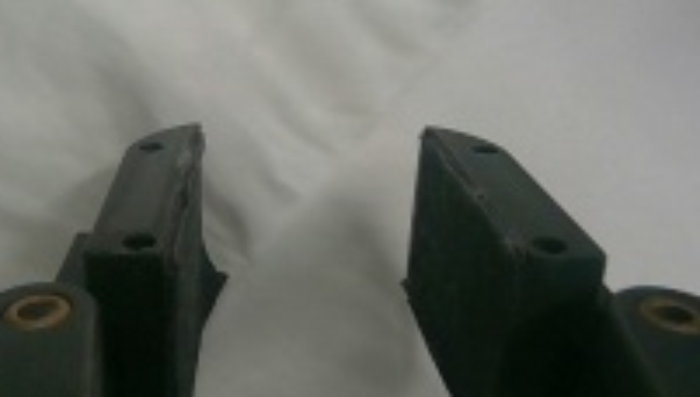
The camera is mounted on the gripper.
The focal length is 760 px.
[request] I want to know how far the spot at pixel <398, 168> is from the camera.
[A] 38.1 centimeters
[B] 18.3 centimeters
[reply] B
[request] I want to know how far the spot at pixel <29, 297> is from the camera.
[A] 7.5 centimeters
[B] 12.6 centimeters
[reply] A
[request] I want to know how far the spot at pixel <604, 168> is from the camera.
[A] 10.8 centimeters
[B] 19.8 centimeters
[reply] B
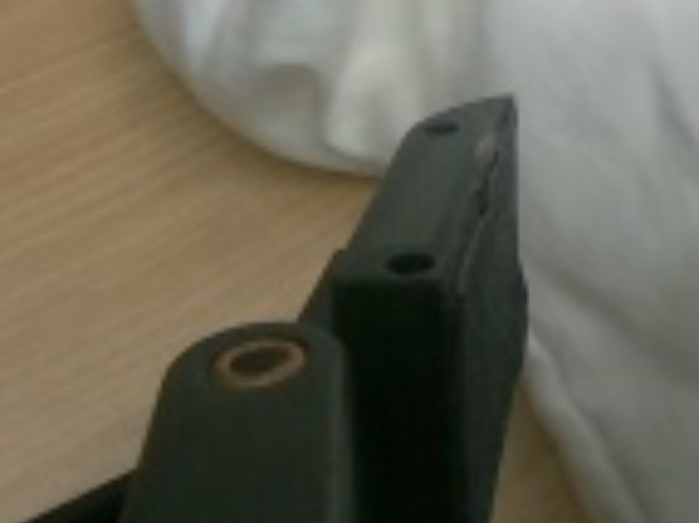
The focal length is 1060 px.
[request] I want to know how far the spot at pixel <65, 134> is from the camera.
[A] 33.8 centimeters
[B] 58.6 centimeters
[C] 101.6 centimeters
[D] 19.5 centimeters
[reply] D
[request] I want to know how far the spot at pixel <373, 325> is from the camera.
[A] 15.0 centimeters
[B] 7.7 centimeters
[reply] B
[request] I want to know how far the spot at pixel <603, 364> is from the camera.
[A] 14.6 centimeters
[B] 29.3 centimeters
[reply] A
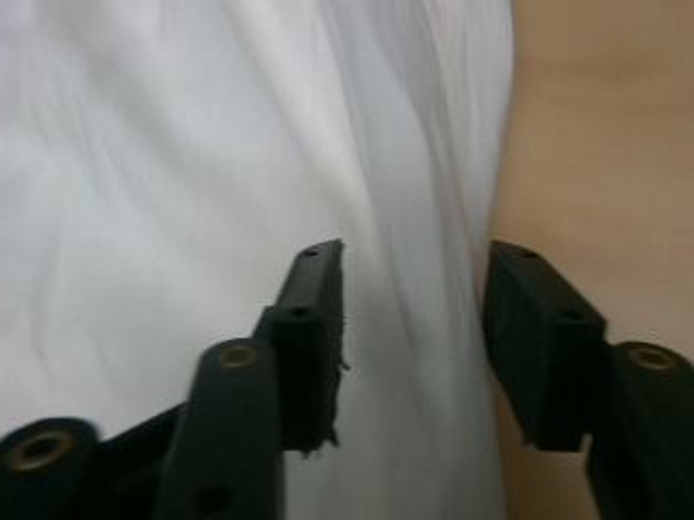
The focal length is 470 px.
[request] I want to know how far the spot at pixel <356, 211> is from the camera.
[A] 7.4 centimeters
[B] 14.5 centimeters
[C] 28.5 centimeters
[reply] B
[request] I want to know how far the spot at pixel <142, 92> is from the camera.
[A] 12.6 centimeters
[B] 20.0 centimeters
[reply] B
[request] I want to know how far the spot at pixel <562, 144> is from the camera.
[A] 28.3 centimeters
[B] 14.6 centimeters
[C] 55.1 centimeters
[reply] B
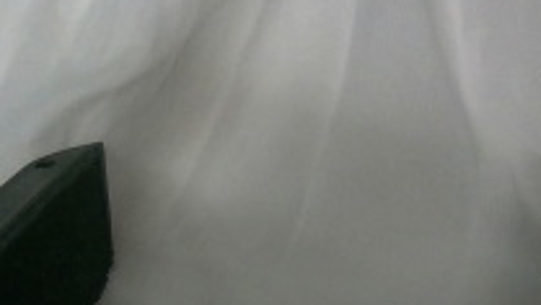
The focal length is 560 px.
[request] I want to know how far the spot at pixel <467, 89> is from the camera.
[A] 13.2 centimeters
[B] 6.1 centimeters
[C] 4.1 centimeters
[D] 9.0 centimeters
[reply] A
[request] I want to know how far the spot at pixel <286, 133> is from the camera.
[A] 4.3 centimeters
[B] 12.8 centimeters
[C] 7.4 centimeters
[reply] B
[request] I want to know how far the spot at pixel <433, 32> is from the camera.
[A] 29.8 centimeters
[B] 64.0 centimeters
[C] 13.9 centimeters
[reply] C
